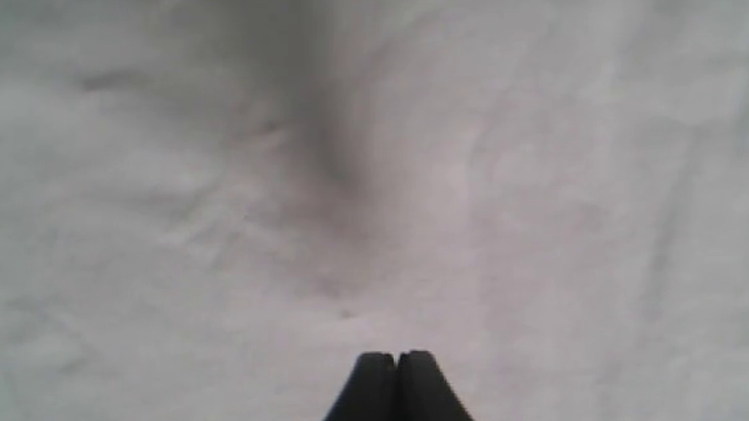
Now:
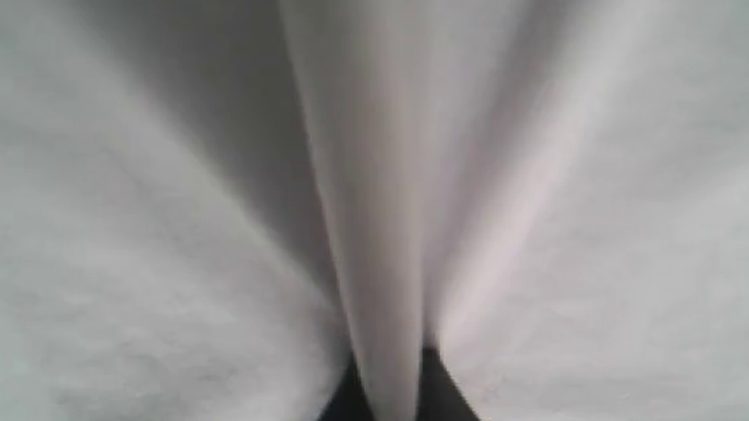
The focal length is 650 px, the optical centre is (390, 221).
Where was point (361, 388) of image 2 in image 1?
on the gripper
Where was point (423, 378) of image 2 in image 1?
on the gripper
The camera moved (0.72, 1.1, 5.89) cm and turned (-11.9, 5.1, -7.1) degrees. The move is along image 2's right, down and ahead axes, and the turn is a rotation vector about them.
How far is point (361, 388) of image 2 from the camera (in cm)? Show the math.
Match in image 1: it moves with the camera, so can't triangulate
Estimated depth ~ 10.0 cm
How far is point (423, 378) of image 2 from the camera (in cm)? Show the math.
Match in image 1: it moves with the camera, so can't triangulate
Estimated depth ~ 10.5 cm
